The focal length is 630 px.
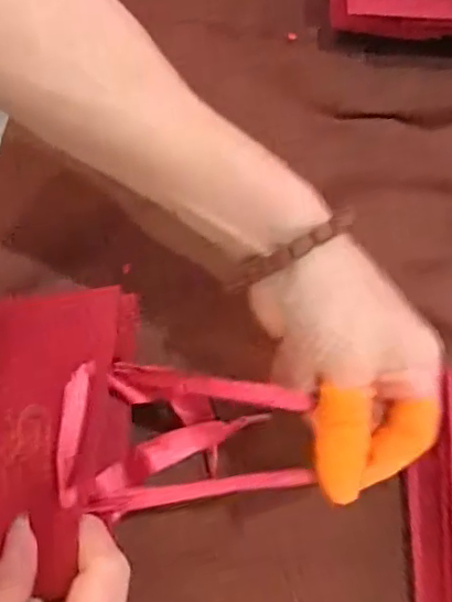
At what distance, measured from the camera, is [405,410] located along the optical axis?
0.912 ft

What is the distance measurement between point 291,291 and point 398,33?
0.780 feet

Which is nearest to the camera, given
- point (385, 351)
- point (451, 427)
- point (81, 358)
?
point (385, 351)

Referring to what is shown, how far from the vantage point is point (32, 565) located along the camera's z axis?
0.297 m

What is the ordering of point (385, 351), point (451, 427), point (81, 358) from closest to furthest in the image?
point (385, 351), point (81, 358), point (451, 427)

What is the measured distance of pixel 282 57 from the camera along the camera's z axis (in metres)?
0.409

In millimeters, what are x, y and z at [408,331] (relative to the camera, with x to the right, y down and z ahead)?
(74, 10, 265)

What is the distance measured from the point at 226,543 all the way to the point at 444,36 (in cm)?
34.2

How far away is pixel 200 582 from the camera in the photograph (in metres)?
0.352

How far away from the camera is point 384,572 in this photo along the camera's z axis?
35.3 centimetres

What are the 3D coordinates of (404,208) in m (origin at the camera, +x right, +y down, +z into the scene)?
(0.111, -0.059, 0.391)

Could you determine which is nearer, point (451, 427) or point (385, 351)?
point (385, 351)

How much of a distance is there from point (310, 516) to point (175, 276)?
14.9cm

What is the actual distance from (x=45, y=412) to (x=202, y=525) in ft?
0.346

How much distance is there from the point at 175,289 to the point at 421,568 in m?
0.193

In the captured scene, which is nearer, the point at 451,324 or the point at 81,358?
the point at 81,358

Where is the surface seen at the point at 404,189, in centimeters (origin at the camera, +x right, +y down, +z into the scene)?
(11.2, -7.2, 39.4)

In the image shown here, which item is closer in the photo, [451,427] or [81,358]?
[81,358]

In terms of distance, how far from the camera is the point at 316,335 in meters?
0.265

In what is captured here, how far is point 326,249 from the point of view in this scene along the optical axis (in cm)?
25.7

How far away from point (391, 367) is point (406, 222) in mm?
147

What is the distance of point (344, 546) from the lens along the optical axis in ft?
1.168

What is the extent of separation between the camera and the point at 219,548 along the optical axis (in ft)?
1.166
